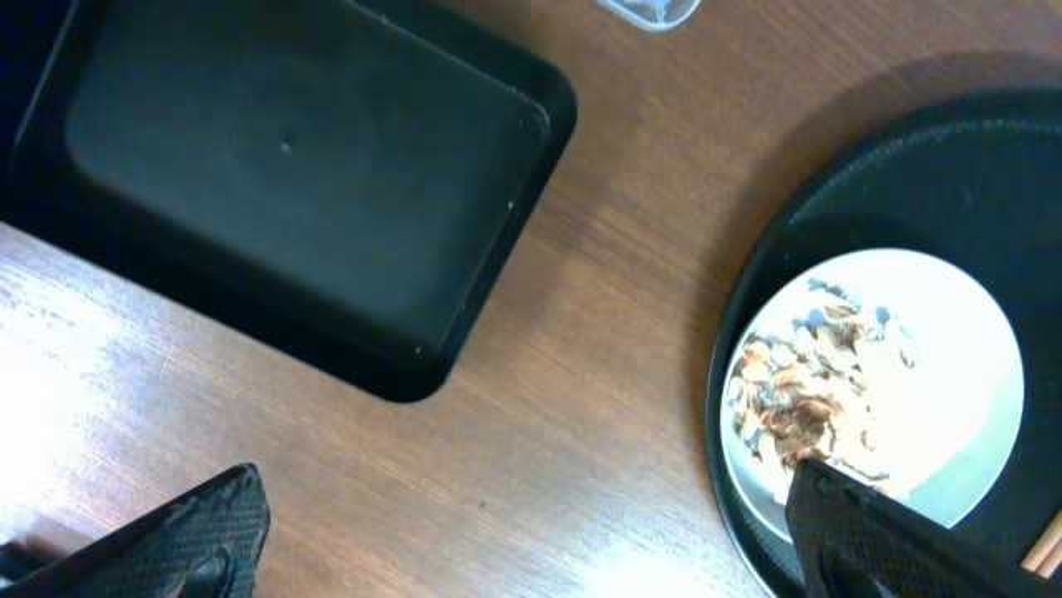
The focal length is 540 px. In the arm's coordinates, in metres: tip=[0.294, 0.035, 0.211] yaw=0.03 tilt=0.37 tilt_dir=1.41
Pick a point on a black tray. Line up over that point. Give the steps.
Black tray: pixel (941, 190)
Spot straight below the gripper: (502, 322)
Gap right in the image ≈ 0.267 m
Gap up in the image ≈ 0.082 m
Image right, in the arm's axes = (cos(yaw), sin(yaw)) = (cos(0.03), sin(0.03)) = (1.000, 0.030)
Image up, in the arm's axes = (-sin(yaw), cos(yaw)) = (-0.030, 1.000)
Move = gap right · image right + gap up · image up = 0.267 · (1.000, 0.030) + 0.082 · (-0.030, 1.000) = (0.265, 0.090) m
Target = tip + move = (0.294, 0.035) + (0.265, 0.090) = (0.559, 0.125) m
Length of the move = √(0.265² + 0.090²) = 0.280 m
Lined up already (within 0.02 m)? 0.280 ≥ 0.02, so no
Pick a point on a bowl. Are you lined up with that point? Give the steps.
Bowl: pixel (905, 288)
Spot straight below the gripper: (502, 322)
Gap right in the image ≈ 0.243 m
Gap up in the image ≈ 0.023 m
Image right, in the arm's axes = (cos(yaw), sin(yaw)) = (cos(0.03), sin(0.03)) = (1.000, 0.030)
Image up, in the arm's axes = (-sin(yaw), cos(yaw)) = (-0.030, 1.000)
Move = gap right · image right + gap up · image up = 0.243 · (1.000, 0.030) + 0.023 · (-0.030, 1.000) = (0.242, 0.030) m
Target = tip + move = (0.294, 0.035) + (0.242, 0.030) = (0.536, 0.065) m
Length of the move = √(0.242² + 0.030²) = 0.244 m
Lined up (within 0.02 m)? 0.244 ≥ 0.02, so no
